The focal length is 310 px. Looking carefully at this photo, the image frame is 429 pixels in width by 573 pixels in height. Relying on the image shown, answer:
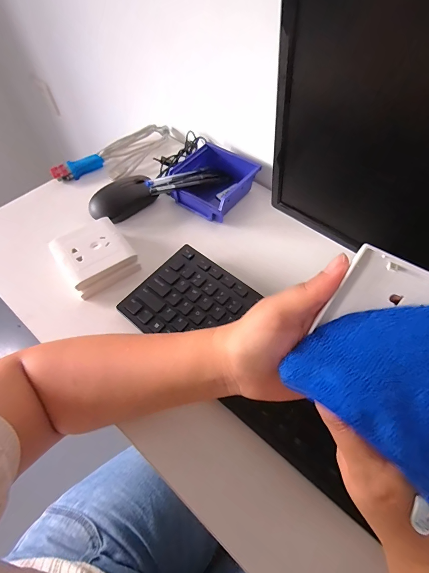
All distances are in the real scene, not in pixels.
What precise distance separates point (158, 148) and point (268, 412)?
47.9cm

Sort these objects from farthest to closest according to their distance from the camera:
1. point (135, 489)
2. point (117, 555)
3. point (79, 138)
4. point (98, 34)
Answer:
point (79, 138), point (98, 34), point (135, 489), point (117, 555)

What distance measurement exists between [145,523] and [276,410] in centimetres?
26.6

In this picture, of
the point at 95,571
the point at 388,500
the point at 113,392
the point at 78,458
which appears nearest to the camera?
the point at 388,500

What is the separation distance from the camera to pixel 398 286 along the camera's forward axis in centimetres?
18.8

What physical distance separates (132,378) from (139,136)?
475mm

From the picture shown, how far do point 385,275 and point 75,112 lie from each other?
141.7 centimetres

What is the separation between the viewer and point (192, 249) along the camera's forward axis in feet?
1.354

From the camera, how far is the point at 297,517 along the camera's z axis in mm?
272

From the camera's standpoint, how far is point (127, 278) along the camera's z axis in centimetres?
41.0

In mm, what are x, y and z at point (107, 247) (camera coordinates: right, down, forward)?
(-140, -51, 401)

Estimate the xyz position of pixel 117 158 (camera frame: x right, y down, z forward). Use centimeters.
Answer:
(-17.1, -22.5, 54.4)

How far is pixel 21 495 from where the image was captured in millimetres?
545

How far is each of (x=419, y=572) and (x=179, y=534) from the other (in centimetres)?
31.8

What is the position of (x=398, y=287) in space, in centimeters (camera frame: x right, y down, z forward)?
(11.2, 0.1, 18.8)

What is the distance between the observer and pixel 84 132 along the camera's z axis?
4.714ft

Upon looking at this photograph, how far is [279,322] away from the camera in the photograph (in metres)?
0.200

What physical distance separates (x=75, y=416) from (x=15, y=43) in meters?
1.098

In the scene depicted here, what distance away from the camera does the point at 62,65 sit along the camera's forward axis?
1.041m

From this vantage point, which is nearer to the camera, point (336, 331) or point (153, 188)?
point (336, 331)

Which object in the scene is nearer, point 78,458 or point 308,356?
point 308,356

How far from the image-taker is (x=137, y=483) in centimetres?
43.6

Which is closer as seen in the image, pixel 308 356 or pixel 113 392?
pixel 308 356
